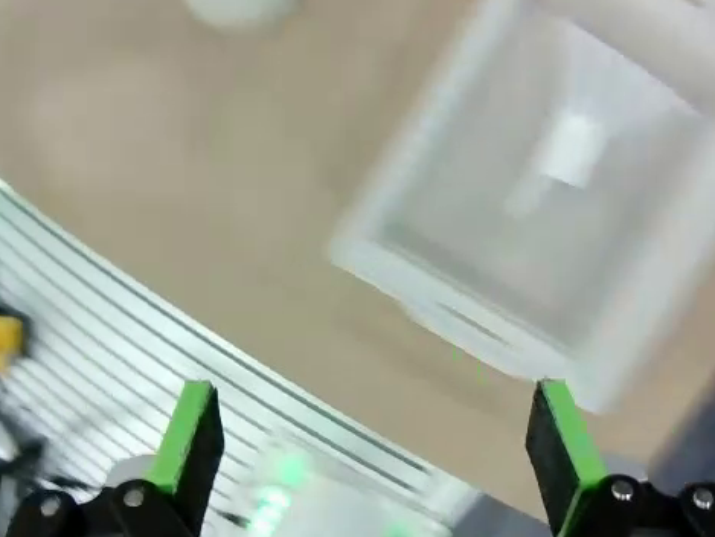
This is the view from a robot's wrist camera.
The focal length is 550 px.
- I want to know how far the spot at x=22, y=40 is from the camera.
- 0.453 meters
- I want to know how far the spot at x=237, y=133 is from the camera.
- 0.430 meters
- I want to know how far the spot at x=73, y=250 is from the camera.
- 0.631 meters
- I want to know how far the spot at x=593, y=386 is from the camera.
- 0.416 meters
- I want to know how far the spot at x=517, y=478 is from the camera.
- 0.439 meters
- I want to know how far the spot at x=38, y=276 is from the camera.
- 0.648 meters
